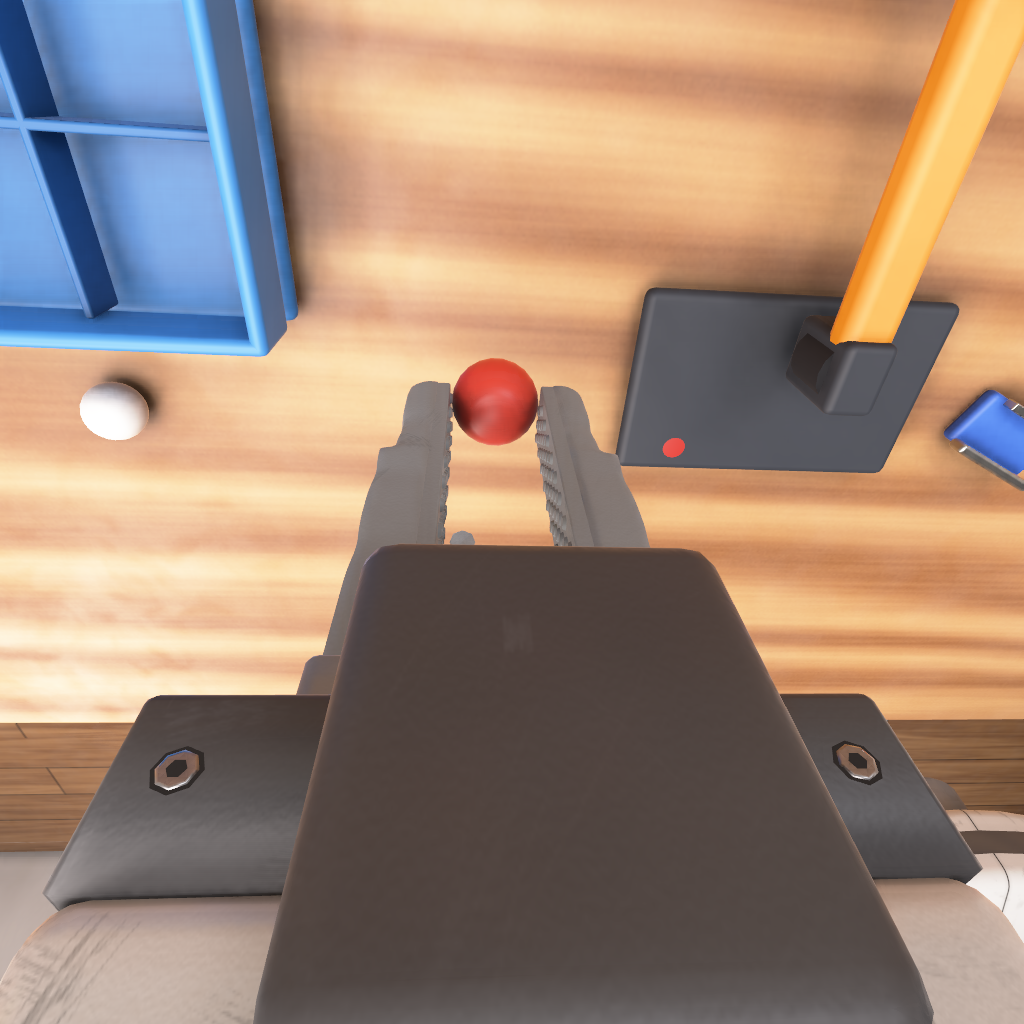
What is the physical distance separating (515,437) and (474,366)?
0.072ft

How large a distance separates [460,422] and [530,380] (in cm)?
2.2

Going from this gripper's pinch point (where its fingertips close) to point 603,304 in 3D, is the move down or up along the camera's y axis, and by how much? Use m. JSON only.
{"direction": "up", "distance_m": 0.056}

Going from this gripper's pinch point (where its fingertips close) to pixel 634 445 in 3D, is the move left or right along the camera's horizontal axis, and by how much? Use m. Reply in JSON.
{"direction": "right", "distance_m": 0.060}

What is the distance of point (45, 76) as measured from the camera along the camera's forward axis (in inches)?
6.93

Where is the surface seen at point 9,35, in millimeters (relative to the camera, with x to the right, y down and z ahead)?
(-139, -132, 162)

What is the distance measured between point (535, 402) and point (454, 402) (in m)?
0.02

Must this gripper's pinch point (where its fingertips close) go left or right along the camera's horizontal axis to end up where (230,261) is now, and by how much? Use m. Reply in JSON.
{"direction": "left", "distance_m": 0.098}

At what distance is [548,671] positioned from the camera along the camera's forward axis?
0.132 feet

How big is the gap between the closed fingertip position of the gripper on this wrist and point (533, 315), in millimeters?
91

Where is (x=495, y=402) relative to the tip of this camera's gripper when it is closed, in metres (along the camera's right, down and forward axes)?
(0.001, 0.000, -0.014)

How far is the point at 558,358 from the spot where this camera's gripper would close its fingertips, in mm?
96

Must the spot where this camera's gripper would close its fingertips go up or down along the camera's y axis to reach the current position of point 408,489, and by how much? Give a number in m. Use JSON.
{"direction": "down", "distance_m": 0.024}

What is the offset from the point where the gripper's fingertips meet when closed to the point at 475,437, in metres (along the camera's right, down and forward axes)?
(-0.005, 0.008, -0.006)

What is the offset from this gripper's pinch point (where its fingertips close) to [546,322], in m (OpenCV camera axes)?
(0.019, -0.050, 0.076)

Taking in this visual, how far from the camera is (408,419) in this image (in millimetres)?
142

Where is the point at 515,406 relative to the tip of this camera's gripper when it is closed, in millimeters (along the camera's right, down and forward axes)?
(6, 1, -13)

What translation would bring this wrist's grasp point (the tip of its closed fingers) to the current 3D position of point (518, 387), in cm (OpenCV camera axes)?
(0.7, -0.4, -1.3)

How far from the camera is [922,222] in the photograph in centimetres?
17.3

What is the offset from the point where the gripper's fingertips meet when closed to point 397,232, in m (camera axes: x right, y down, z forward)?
(-0.038, -0.076, 0.054)
